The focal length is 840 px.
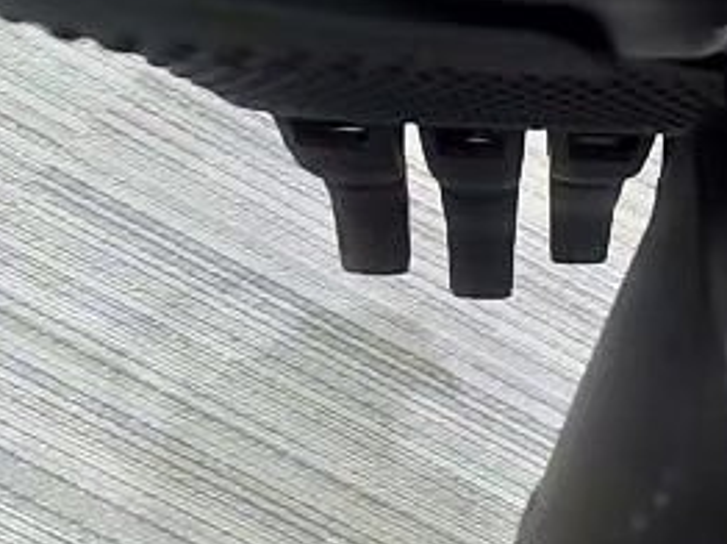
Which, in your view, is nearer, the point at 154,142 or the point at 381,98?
the point at 381,98

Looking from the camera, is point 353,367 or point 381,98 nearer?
point 381,98

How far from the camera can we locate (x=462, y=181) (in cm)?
13.2

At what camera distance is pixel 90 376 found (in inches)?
26.34

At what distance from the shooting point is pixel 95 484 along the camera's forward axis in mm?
644

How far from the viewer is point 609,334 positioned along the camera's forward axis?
0.272ft

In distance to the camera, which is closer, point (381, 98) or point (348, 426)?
point (381, 98)

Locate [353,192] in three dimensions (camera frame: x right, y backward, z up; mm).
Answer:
(-1, -148, 13)

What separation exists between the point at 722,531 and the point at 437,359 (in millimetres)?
608

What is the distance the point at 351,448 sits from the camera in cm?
65.2

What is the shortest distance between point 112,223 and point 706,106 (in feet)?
2.201

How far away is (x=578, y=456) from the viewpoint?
0.273ft

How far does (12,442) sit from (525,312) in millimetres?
369

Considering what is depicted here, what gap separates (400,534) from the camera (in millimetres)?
632

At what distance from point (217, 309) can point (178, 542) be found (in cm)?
16.7

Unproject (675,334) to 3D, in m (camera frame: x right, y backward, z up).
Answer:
(0.027, -0.069, -0.005)

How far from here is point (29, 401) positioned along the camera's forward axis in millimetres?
662

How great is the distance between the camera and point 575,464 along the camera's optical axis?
84 millimetres

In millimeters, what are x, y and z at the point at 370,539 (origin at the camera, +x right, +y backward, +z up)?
(7, -630, -193)

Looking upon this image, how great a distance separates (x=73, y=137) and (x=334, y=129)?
650 mm

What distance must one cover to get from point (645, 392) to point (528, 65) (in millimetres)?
31
